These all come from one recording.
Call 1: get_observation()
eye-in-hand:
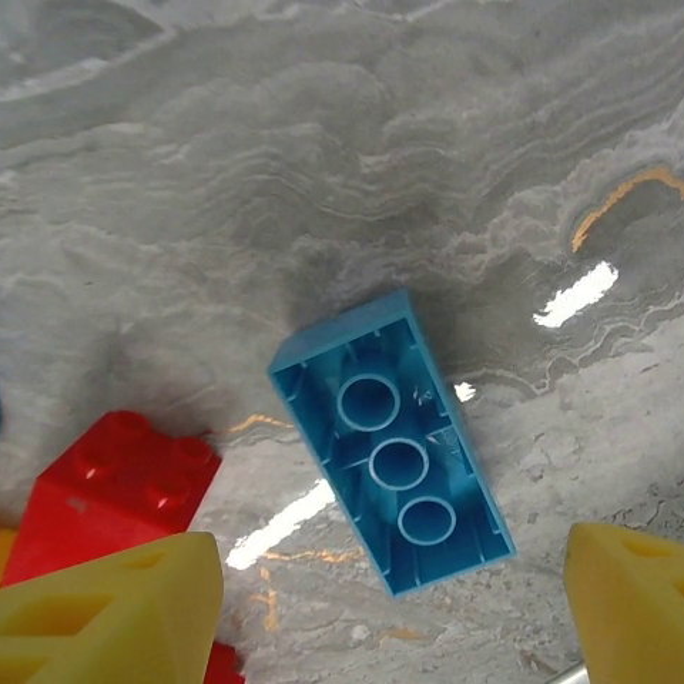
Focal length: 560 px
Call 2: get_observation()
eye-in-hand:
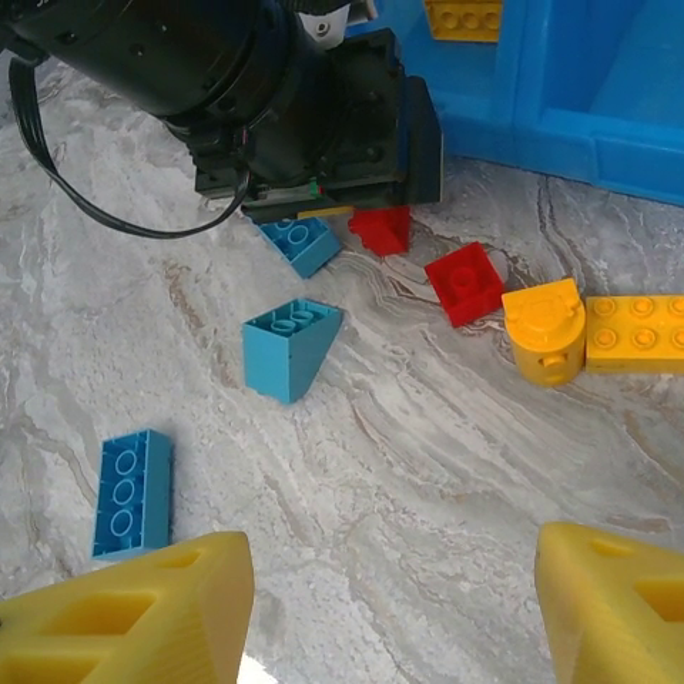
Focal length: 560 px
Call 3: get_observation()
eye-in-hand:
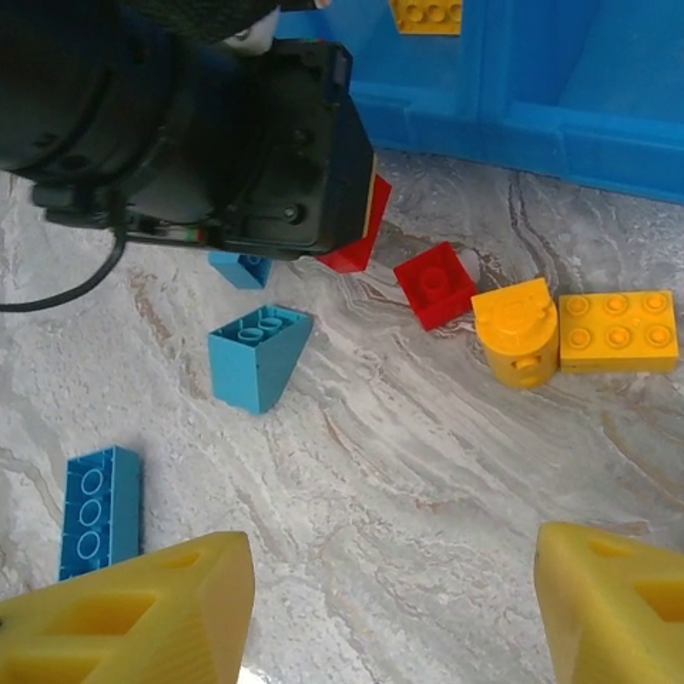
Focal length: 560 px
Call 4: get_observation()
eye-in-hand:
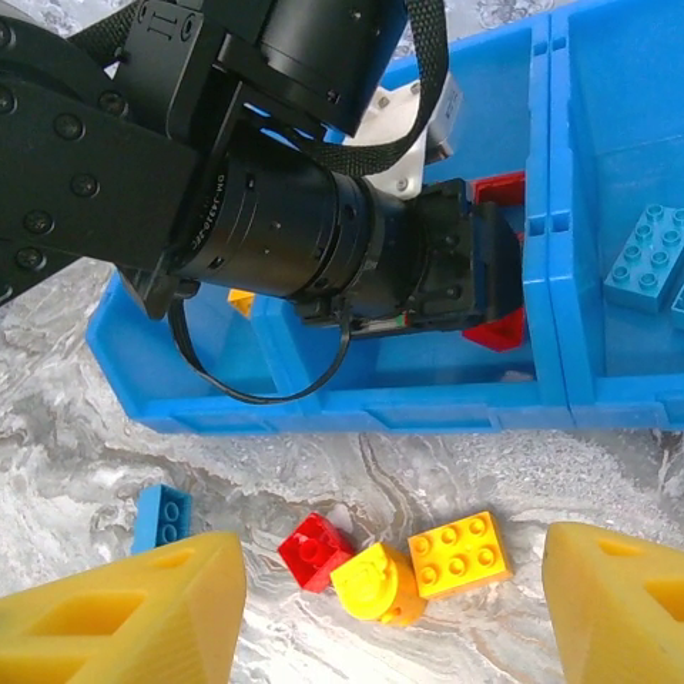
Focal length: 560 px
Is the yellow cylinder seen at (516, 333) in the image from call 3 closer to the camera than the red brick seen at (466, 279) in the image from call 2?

Yes

